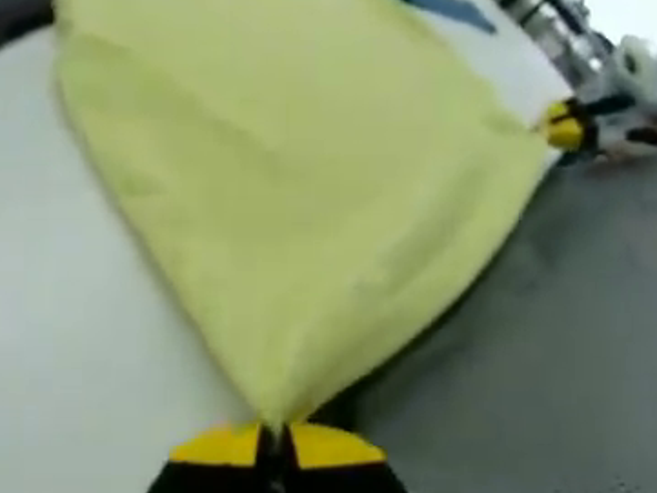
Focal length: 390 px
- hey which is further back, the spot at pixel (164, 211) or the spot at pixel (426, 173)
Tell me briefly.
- The spot at pixel (426, 173) is further away.
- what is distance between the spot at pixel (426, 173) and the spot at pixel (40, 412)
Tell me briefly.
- Somewhere around 217 mm.
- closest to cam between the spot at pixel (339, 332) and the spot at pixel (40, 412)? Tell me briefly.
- Going with the spot at pixel (40, 412).
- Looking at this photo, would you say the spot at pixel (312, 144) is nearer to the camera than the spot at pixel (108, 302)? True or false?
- False
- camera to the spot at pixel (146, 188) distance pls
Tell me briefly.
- It's 135 mm away.
